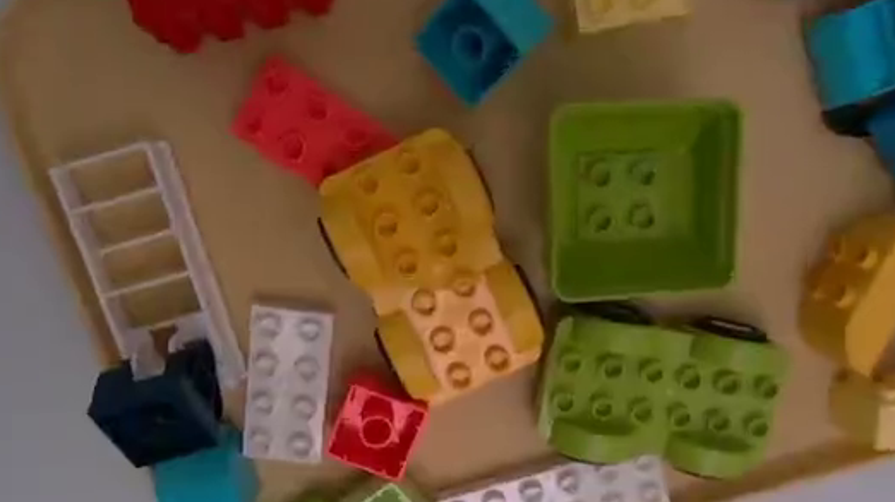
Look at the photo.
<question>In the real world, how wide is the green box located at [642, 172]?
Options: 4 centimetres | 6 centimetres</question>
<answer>6 centimetres</answer>
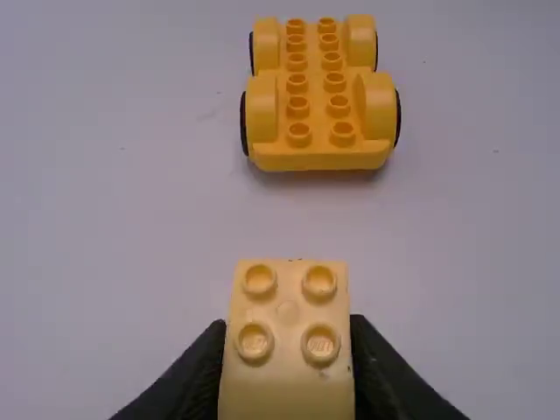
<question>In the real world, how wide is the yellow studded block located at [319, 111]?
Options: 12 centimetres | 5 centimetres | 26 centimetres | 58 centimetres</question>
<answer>5 centimetres</answer>
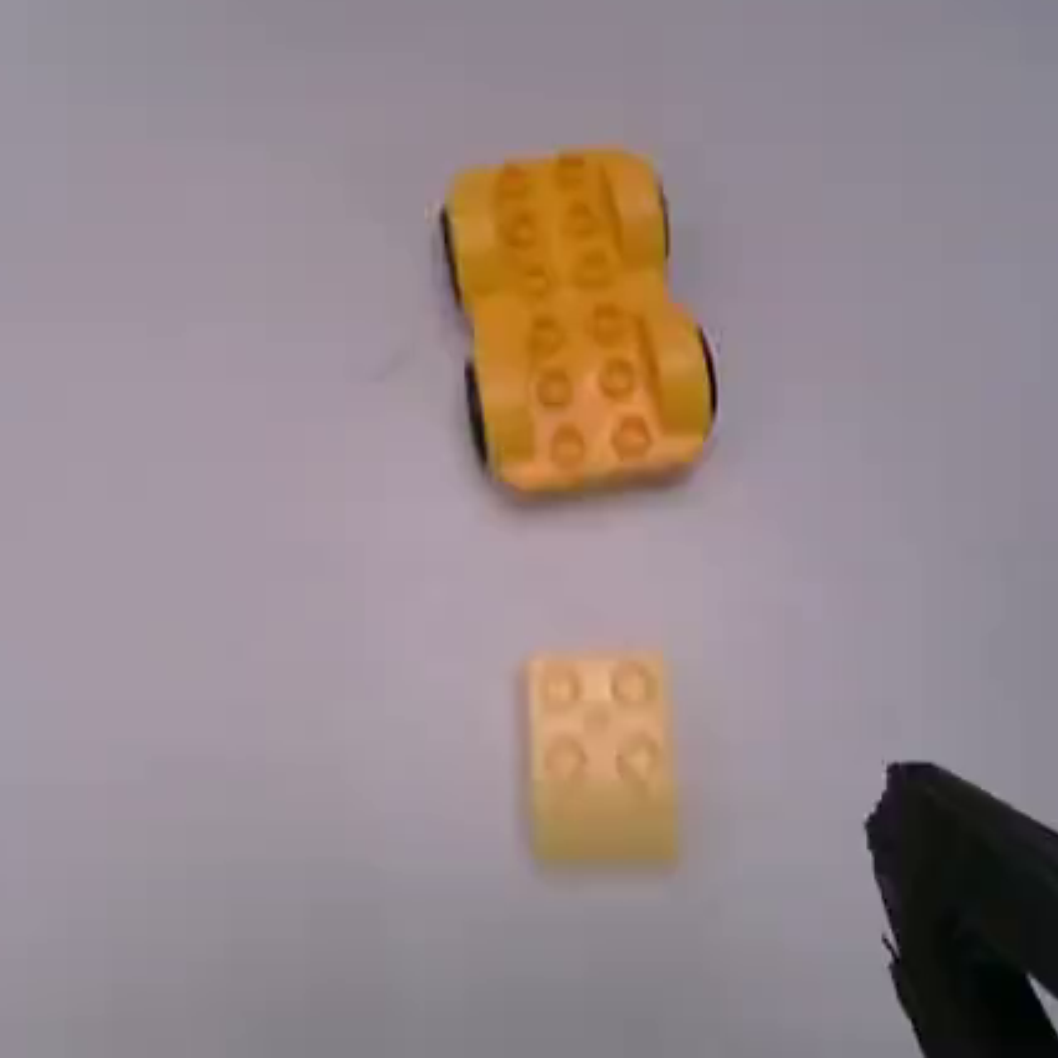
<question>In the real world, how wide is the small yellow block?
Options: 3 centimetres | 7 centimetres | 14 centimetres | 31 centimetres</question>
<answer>3 centimetres</answer>
